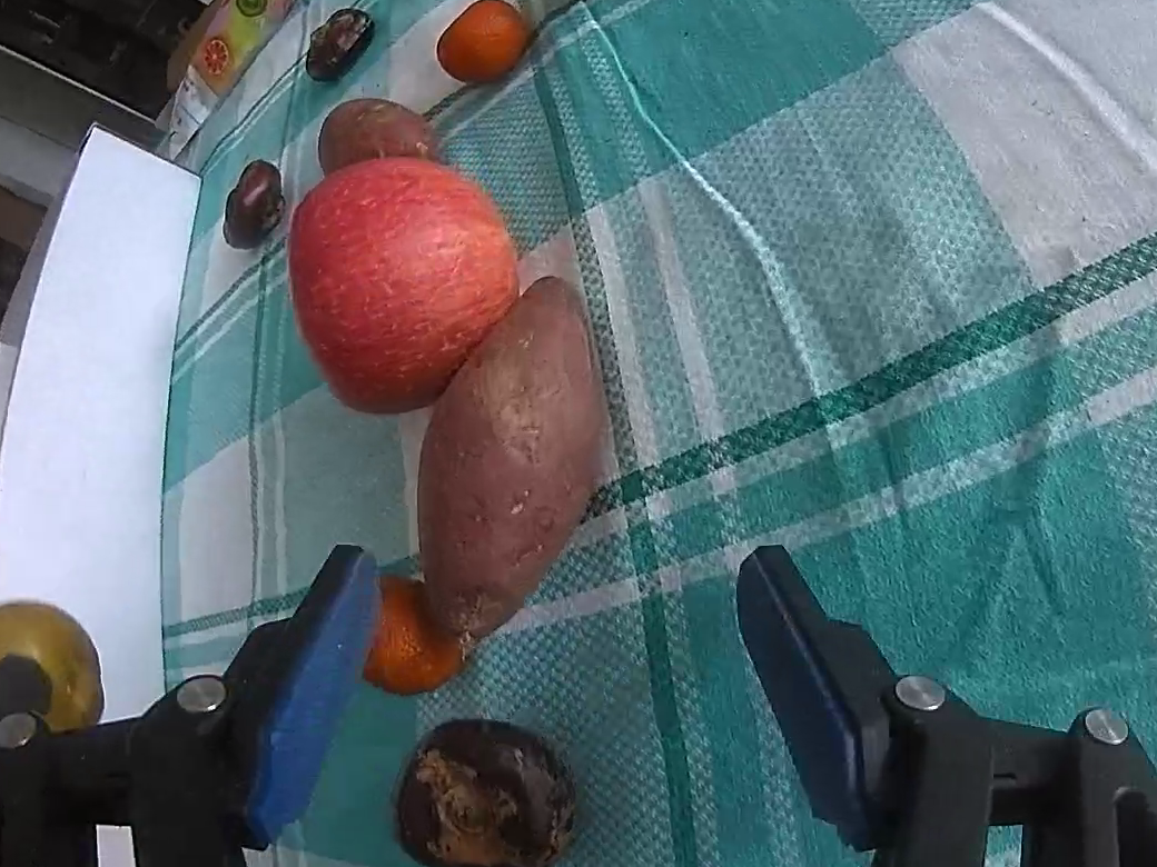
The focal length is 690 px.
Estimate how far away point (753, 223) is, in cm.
15.4
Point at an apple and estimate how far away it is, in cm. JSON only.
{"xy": [404, 285], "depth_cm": 15.5}
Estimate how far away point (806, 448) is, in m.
0.131
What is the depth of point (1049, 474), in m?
0.099
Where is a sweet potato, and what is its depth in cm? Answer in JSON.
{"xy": [515, 462], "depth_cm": 14.0}
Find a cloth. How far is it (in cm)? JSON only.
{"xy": [1042, 240], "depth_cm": 10.9}
